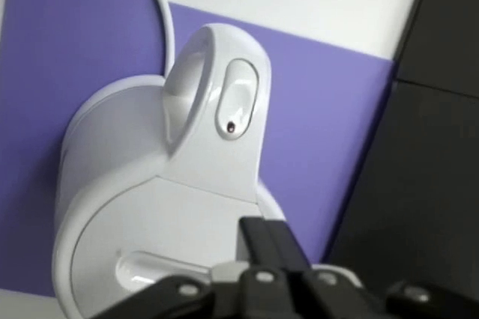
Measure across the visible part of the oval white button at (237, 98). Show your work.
Real span: about 3.6 cm
Endpoints: (228, 139), (246, 62)
Span in pixels = sqrt((246 - 228)^2 + (139 - 62)^2) = 79 px
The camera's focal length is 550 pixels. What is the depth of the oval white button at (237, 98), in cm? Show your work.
Distance = focal length * real span / span in pixels = 550 * 3.6 / 79 = 25.1 cm
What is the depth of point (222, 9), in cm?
39.7
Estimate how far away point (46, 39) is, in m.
0.392
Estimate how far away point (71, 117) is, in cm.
41.4
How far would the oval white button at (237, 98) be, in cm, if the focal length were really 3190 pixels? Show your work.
Distance = focal length * real span / span in pixels = 3190 * 3.6 / 79 = 145.4 cm
